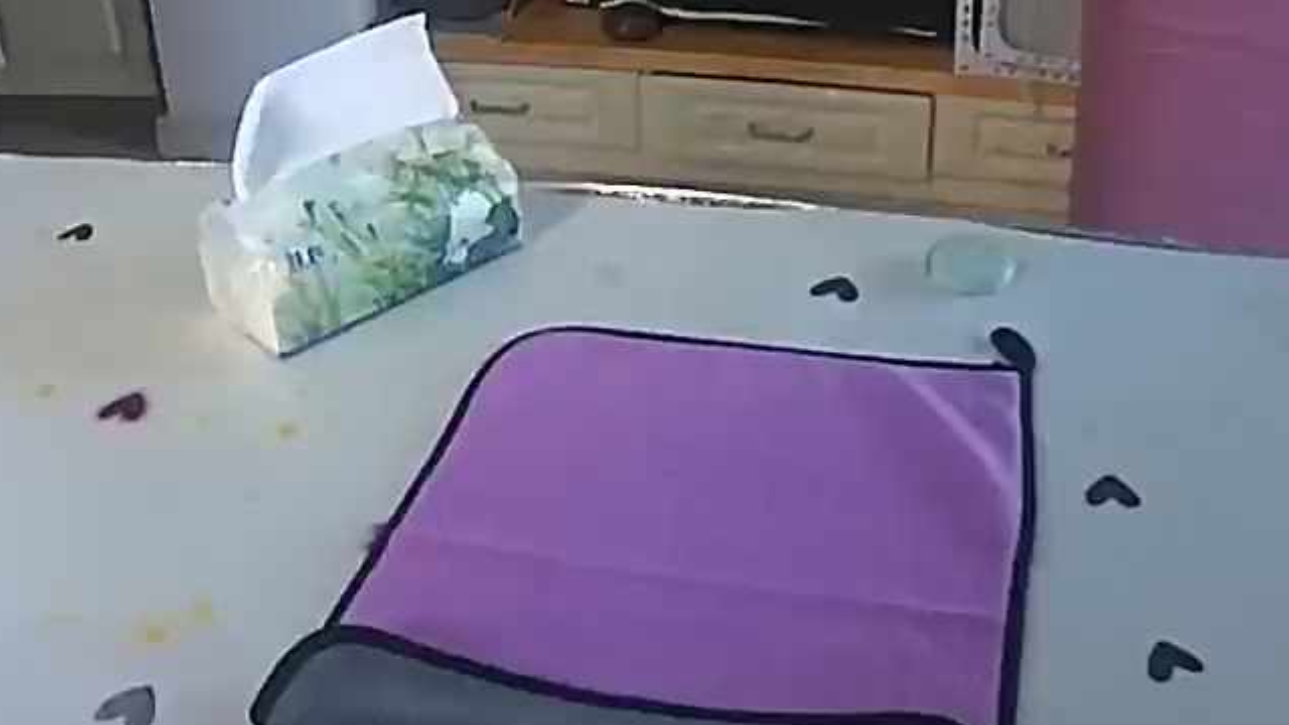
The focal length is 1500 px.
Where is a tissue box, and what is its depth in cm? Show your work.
Pixel: (341, 240)
Edge pixels: (213, 299), (504, 161)
Apparent span = sqrt((504 - 213)**2 + (299 - 161)**2) = 322 px
Physical span ~ 18.9 cm
Depth = focal length * physical span / apparent span = 1500 * 18.9 / 322 = 88.0 cm
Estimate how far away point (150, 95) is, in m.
2.68
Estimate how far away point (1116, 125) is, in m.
2.03
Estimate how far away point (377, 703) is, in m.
0.57
